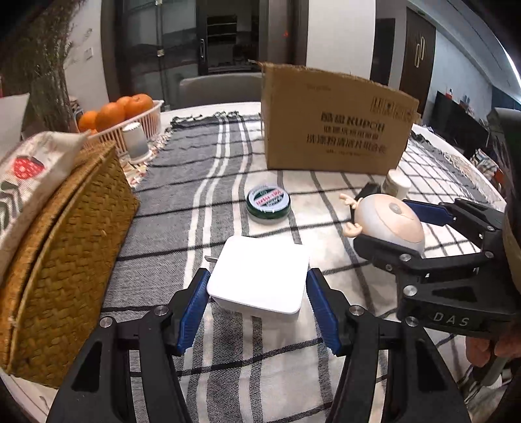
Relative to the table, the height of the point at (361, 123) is 9 cm.
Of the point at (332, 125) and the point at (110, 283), the point at (332, 125) is higher.
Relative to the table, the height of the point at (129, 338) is 8 cm.
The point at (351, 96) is 12 cm above the table.
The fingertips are 4 cm off the table.
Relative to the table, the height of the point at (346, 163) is 2 cm.
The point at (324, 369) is 0 cm above the table.
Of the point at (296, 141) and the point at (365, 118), the point at (365, 118) is higher.
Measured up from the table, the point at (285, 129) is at 7 cm.
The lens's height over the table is 16 cm.
